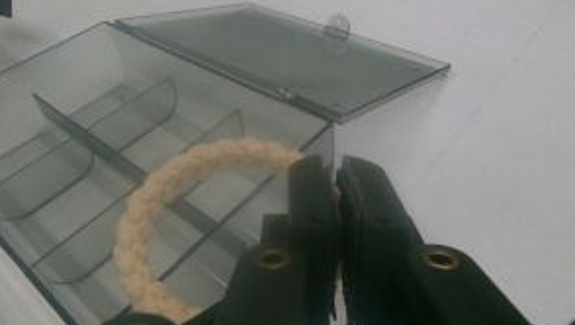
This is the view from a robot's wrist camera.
How far into the scene is the spot at pixel (180, 271), counting from the camera? Answer in m. Format: JSON
=> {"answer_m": 0.188}
Point to the open box. Format: JSON
=> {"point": [10, 141]}
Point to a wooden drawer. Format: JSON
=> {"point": null}
